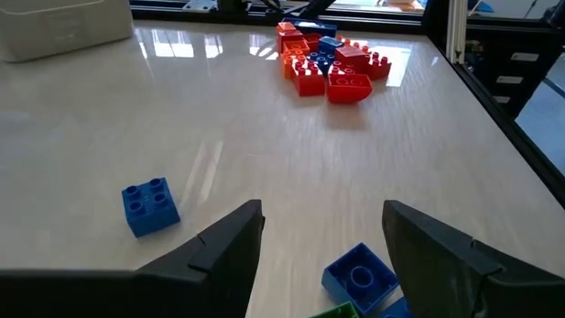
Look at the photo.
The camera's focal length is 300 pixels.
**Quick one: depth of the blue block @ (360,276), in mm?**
173

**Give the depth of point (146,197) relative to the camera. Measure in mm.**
210

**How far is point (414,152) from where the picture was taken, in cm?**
28.5

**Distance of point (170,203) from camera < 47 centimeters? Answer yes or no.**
Yes.

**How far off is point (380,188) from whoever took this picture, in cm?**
24.9

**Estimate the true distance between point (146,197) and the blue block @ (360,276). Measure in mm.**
152

